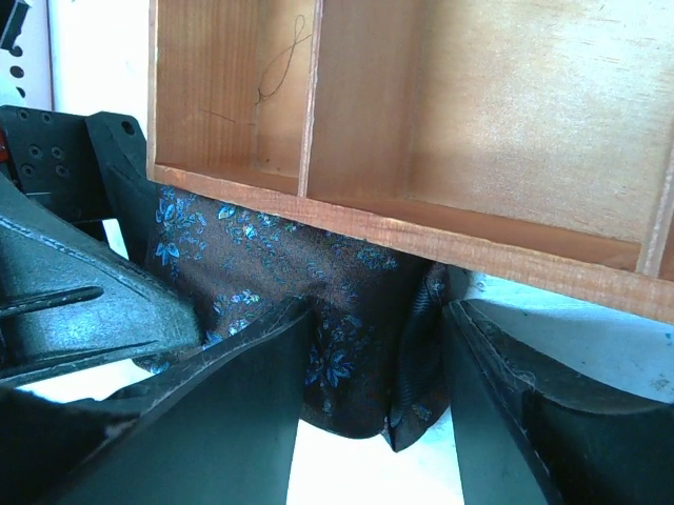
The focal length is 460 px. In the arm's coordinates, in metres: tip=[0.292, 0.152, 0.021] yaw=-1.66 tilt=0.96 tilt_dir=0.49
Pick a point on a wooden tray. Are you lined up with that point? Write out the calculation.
Wooden tray: at (573, 144)
Where the gripper would land if lowered vertically: (376, 307)
Offset right in the image ≈ 0.054 m
Offset up in the image ≈ 0.050 m
Image right, in the arm's axes = (cos(yaw), sin(yaw)) = (cos(-1.66), sin(-1.66)) = (-0.089, -0.996)
Image up, in the arm's axes = (-sin(yaw), cos(yaw)) = (0.996, -0.089)
Move = offset right * image right + offset up * image up = 0.054 * (-0.089, -0.996) + 0.050 * (0.996, -0.089) = (0.045, -0.058) m
Target = tip + move = (0.292, 0.152) + (0.045, -0.058) = (0.337, 0.094) m
Distance to move = sqrt(0.045^2 + (-0.058)^2) = 0.073 m
Lined up (within 0.02 m)? 0.073 >= 0.02, so no
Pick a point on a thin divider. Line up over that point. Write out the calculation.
Thin divider: at (650, 263)
Where the gripper would land if lowered vertically: (376, 307)
Offset right in the image ≈ 0.080 m
Offset up in the image ≈ 0.024 m
Image right, in the arm's axes = (cos(yaw), sin(yaw)) = (cos(-1.66), sin(-1.66)) = (-0.089, -0.996)
Image up, in the arm's axes = (-sin(yaw), cos(yaw)) = (0.996, -0.089)
Move = offset right * image right + offset up * image up = 0.080 * (-0.089, -0.996) + 0.024 * (0.996, -0.089) = (0.017, -0.082) m
Target = tip + move = (0.292, 0.152) + (0.017, -0.082) = (0.309, 0.070) m
Distance to move = sqrt(0.017^2 + (-0.082)^2) = 0.084 m
Lined up before the move (within 0.02 m)? 0.084 >= 0.02, so no
